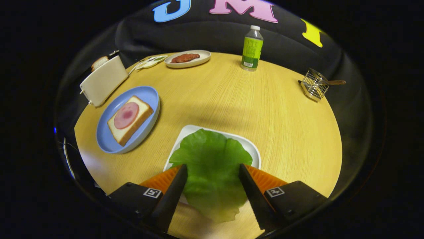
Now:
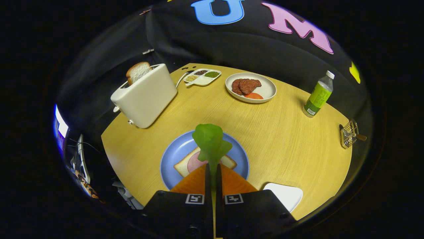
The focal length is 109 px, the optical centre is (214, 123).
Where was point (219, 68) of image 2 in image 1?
[167, 54]
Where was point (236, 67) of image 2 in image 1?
[182, 51]
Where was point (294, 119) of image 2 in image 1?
[228, 73]
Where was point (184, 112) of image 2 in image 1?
[129, 86]
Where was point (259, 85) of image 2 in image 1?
[197, 56]
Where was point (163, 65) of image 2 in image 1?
[118, 56]
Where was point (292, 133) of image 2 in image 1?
[223, 81]
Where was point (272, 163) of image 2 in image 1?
[194, 105]
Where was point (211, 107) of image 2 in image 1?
[148, 78]
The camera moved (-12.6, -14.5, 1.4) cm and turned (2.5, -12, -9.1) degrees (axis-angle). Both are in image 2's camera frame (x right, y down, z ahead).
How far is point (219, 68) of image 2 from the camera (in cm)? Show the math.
Match in image 1: (167, 54)
Lens distortion: too large to triangulate
Estimated depth ≈ 53.8 cm
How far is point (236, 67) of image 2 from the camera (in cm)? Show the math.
Match in image 1: (182, 51)
Lens distortion: too large to triangulate
Estimated depth ≈ 55.6 cm
